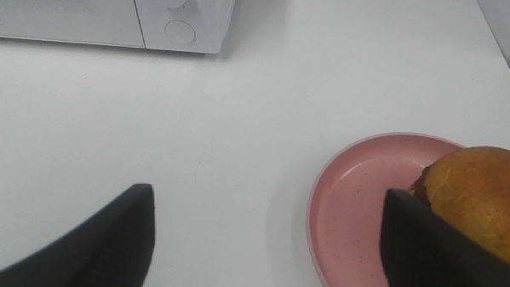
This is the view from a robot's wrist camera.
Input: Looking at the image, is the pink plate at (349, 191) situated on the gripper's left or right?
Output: right
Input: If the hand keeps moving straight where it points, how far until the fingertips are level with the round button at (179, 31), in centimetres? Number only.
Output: 40.1
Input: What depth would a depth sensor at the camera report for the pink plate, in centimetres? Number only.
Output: 40.0
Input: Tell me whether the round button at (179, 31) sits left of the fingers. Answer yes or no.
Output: yes
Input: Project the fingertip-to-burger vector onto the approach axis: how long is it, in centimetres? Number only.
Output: 16.2
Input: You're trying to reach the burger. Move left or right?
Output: right
